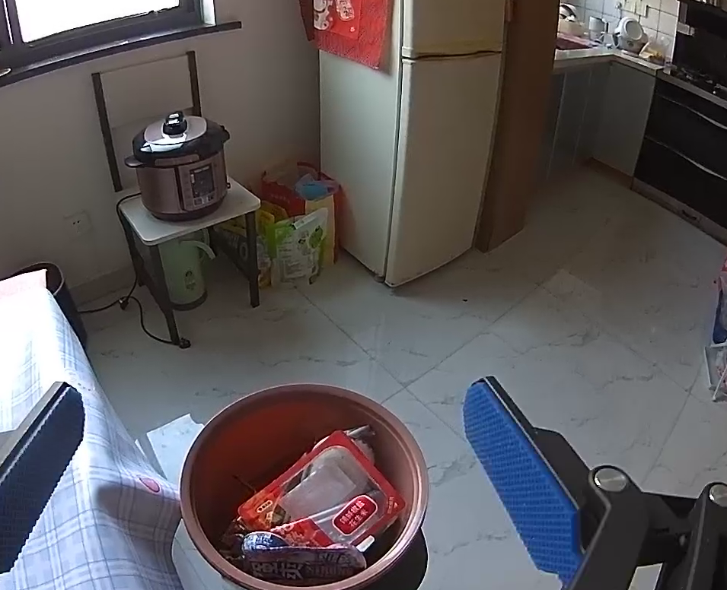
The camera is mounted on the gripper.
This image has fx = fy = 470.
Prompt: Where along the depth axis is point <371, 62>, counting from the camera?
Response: Point <371, 62> has a depth from the camera of 131 centimetres.

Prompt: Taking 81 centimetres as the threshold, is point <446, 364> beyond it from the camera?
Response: yes

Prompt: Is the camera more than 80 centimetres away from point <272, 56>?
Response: yes

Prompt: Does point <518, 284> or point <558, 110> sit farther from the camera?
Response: Of point <518, 284> and point <558, 110>, the camera is farther from point <558, 110>.

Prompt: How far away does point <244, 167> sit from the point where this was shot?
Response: Point <244, 167> has a depth from the camera of 174 centimetres.

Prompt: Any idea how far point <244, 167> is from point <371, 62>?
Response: Point <244, 167> and point <371, 62> sit about 69 centimetres from each other.

